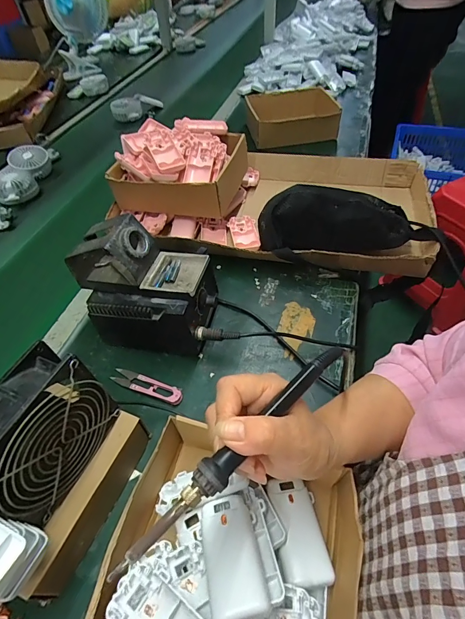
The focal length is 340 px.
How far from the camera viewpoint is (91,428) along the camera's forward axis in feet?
1.069

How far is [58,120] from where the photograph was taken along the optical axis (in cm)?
111.8

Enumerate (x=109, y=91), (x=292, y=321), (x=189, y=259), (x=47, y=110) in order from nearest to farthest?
(x=189, y=259) < (x=292, y=321) < (x=47, y=110) < (x=109, y=91)

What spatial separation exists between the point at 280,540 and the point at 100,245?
34.8 centimetres

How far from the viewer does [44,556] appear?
28.9 centimetres

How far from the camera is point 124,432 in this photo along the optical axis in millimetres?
359

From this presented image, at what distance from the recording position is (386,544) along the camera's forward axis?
0.833 ft

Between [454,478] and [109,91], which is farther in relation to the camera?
[109,91]

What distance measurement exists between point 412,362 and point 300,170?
0.523 meters

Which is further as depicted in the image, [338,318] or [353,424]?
[338,318]

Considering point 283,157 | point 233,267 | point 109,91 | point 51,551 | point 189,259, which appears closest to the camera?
point 51,551

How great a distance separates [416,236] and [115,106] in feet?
3.128

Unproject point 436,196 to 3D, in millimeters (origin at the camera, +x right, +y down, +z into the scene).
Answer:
(694, -384, 1164)

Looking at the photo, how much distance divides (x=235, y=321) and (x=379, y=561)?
1.070 feet

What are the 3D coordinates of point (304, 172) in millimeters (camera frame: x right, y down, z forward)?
(156, -294, 739)

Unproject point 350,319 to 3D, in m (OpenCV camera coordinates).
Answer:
(0.174, 0.014, 0.501)

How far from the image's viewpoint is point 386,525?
0.261m

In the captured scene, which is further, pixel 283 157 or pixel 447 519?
pixel 283 157

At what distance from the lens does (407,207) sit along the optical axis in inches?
26.90

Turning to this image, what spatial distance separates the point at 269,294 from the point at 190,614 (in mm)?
393

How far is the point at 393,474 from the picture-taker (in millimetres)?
276

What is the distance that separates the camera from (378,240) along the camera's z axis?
0.541 meters

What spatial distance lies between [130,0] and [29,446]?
228.7 centimetres
